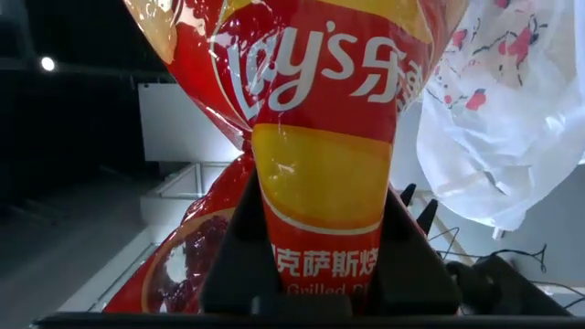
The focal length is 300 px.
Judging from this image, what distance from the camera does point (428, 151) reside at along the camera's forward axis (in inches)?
12.96

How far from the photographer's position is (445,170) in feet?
0.981

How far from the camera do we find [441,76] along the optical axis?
38.5cm
